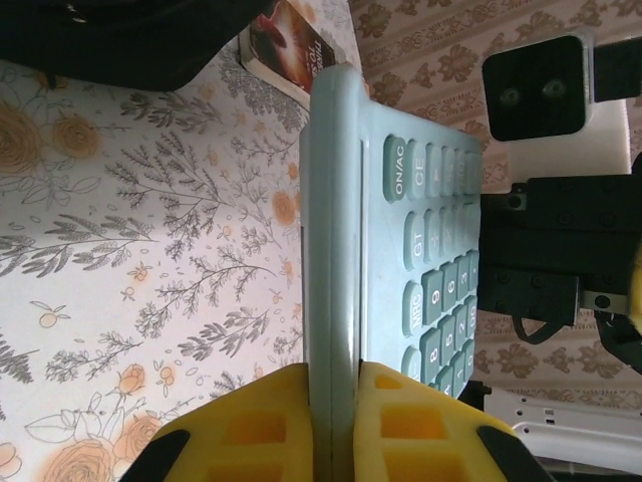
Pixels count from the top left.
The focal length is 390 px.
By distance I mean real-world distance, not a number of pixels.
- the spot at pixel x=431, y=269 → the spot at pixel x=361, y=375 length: 6.7 cm
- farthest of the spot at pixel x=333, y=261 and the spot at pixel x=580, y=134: The spot at pixel x=580, y=134
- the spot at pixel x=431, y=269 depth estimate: 13.9 cm
